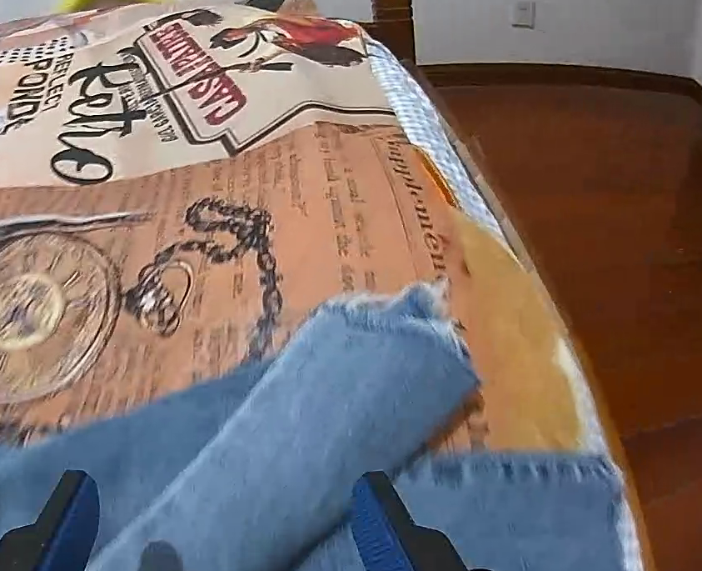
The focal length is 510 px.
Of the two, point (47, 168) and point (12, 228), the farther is point (47, 168).
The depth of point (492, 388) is 23.5 cm.
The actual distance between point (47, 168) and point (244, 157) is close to 16.8 cm.
